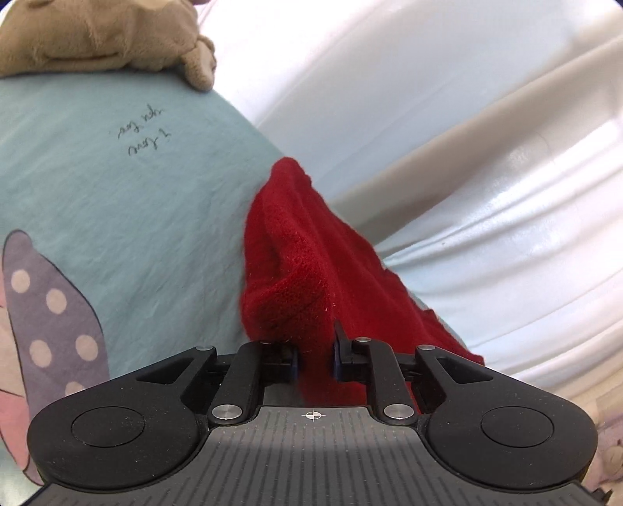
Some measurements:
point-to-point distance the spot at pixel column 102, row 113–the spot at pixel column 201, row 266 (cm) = 19.1
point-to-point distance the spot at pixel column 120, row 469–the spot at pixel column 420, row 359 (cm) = 8.9
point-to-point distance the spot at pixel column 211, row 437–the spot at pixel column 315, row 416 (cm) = 2.4
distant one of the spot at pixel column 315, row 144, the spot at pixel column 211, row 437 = spot at pixel column 315, row 144
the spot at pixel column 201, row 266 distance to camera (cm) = 22.5
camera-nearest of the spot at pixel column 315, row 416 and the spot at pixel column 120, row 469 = spot at pixel column 120, row 469
